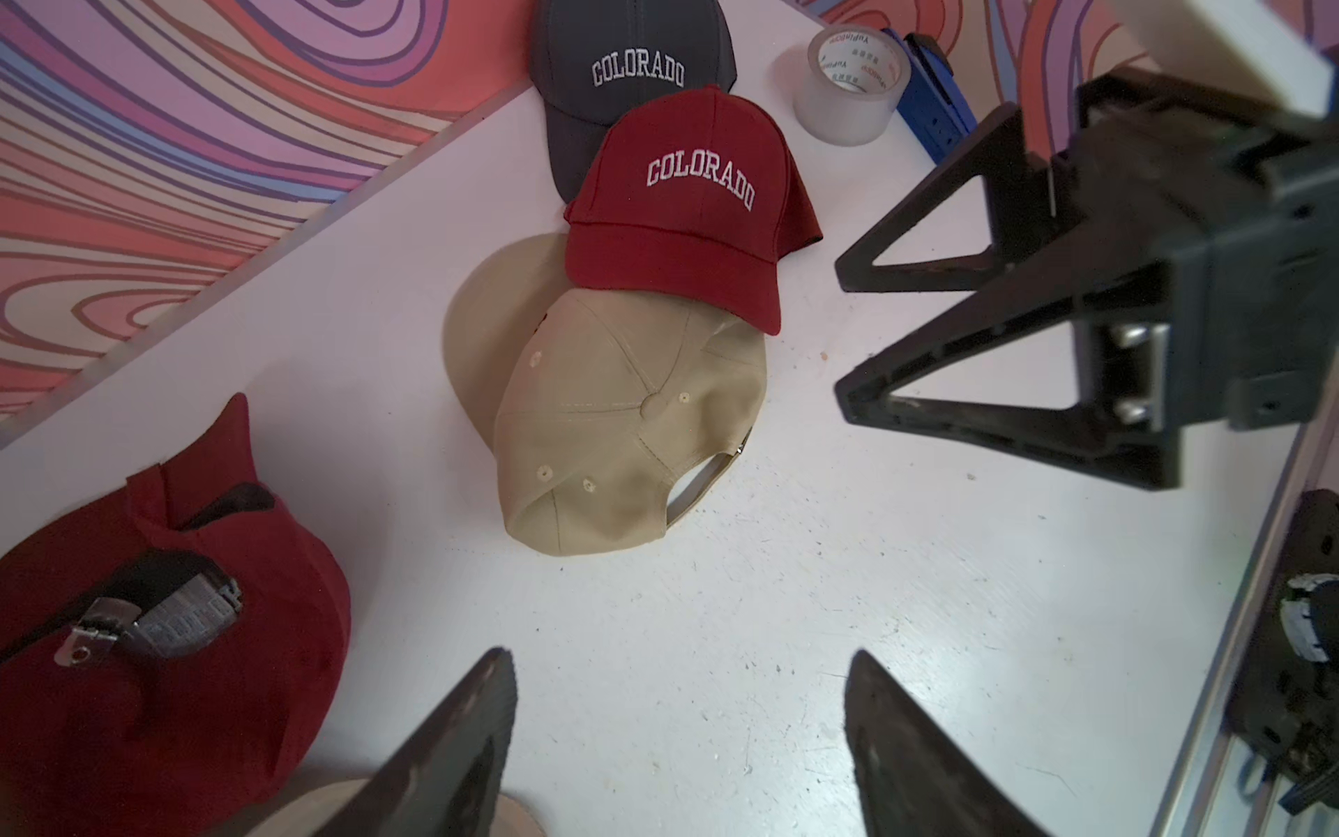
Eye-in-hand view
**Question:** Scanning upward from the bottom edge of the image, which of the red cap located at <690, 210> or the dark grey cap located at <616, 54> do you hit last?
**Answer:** the dark grey cap

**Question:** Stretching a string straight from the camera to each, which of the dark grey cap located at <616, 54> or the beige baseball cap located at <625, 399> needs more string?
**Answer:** the dark grey cap

